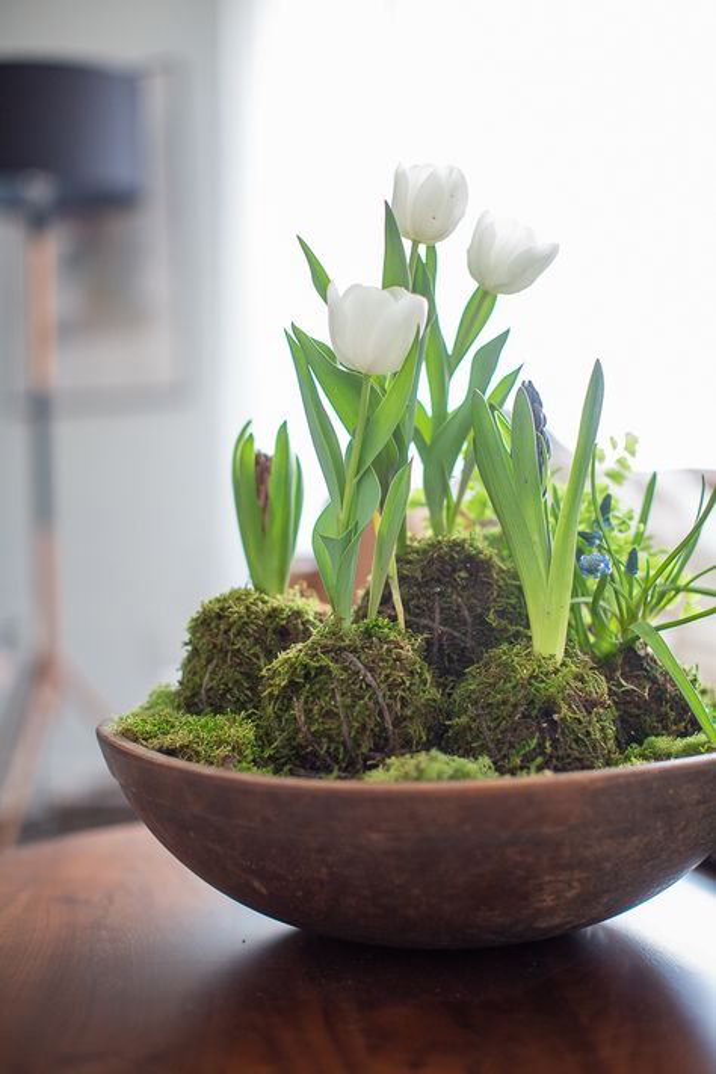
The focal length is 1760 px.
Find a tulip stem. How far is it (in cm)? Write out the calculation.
Location: (354, 455)
Edge pixels: (342, 532), (369, 376)
Size in pixels = √((369 − 342)² + (532 − 376)²) = 158 px
Physical size ≈ 9.4 cm
Depth = focal length × physical size ÷ size in pixels = 1760 × 9.4 ÷ 158 = 104.7 cm
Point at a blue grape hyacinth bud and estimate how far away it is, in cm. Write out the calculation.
Location: (538, 425)
Edge pixels: (530, 381), (543, 479)
Size in pixels = √((543 − 530)² + (479 − 381)²) = 99 px
Physical size ≈ 6.0 cm
Depth = focal length × physical size ÷ size in pixels = 1760 × 6.0 ÷ 99 = 106.7 cm
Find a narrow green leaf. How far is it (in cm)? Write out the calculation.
Location: (573, 514)
Edge pixels: (558, 659), (597, 363)
Size in pixels = √((597 − 558)² + (659 − 363)²) = 299 px
Physical size ≈ 17.5 cm
Depth = focal length × physical size ÷ size in pixels = 1760 × 17.5 ÷ 299 = 103.0 cm
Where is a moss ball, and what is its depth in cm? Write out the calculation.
Location: (346, 700)
Edge pixels: (259, 734), (428, 668)
Size in pixels = √((428 − 259)² + (734 − 668)²) = 181 px
Physical size ≈ 10.3 cm
Depth = focal length × physical size ÷ size in pixels = 1760 × 10.3 ÷ 181 = 100.2 cm
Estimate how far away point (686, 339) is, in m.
1.348
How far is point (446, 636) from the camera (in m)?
1.072
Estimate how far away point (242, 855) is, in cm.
94.3
